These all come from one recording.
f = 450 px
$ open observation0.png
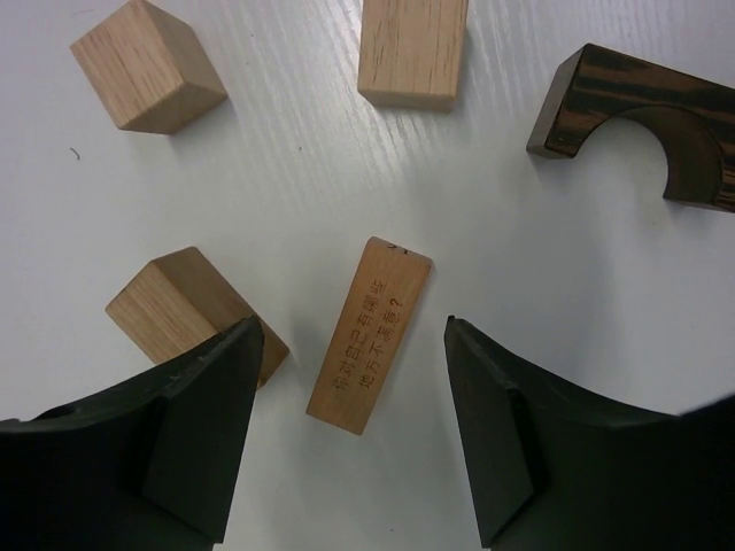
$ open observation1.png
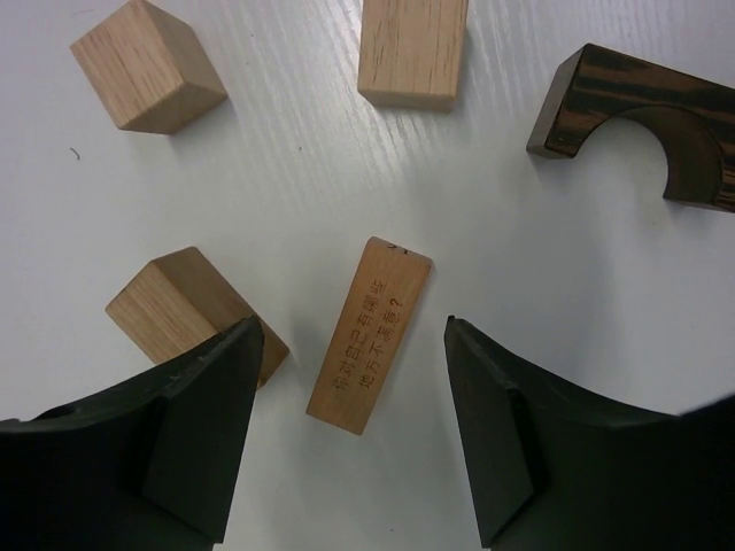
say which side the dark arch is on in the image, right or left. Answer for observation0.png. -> right
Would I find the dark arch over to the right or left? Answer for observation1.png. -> right
